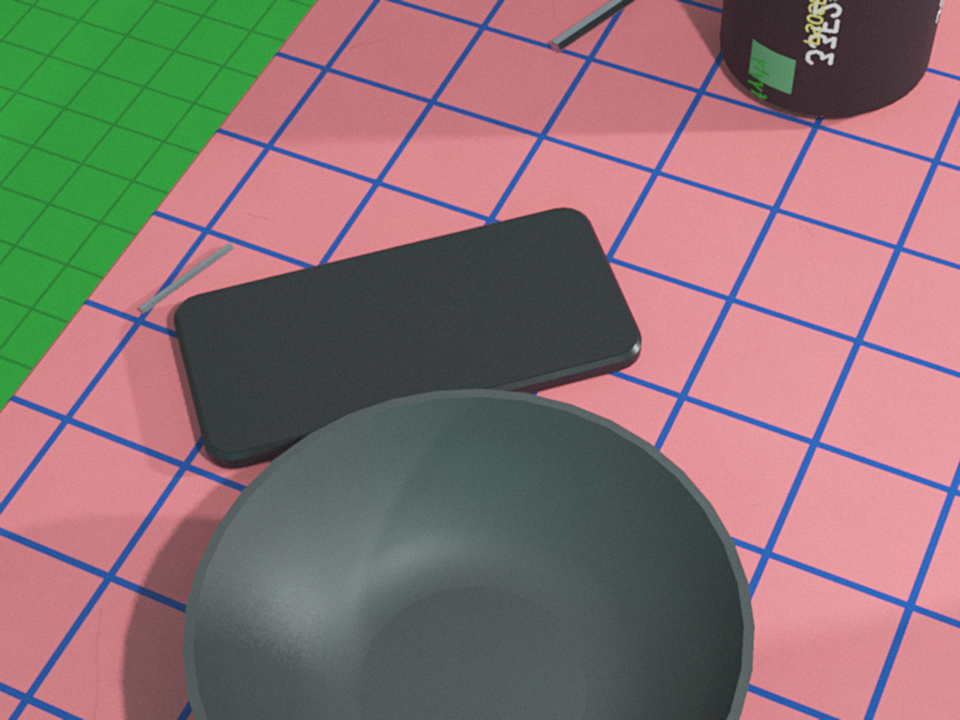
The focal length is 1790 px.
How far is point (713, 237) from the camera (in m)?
0.635
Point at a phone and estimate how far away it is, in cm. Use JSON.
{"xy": [402, 330], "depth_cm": 60.3}
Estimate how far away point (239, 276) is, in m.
0.630
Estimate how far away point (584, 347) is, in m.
0.596
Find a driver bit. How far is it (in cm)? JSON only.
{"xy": [186, 278], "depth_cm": 62.7}
